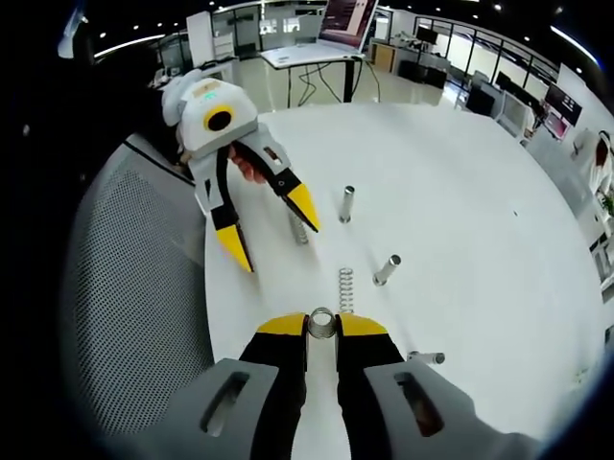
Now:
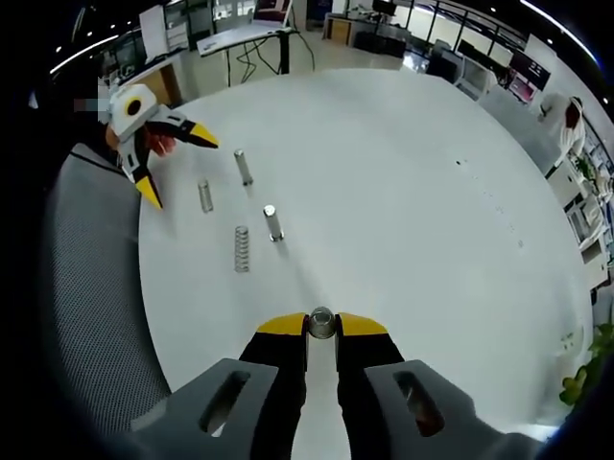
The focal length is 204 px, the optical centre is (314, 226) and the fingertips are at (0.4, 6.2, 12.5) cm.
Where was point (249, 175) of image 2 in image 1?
[348, 212]
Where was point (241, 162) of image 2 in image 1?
[348, 199]
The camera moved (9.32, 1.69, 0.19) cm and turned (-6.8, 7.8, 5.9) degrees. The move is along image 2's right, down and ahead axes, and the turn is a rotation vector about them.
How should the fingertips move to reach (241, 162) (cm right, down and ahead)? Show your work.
In image 1: (348, 199)
Lens distortion: too large to triangulate
Depth by eye ~ 23.3 cm
Right of the camera ~ -9.2 cm
Down from the camera ~ -8.0 cm
From the fingertips = (right, down, depth) - fingertips = (-9.2, -8.0, 23.3) - (0.4, 6.2, 12.5) = (-9.6, -14.2, 10.8) cm
Between the fingers? no
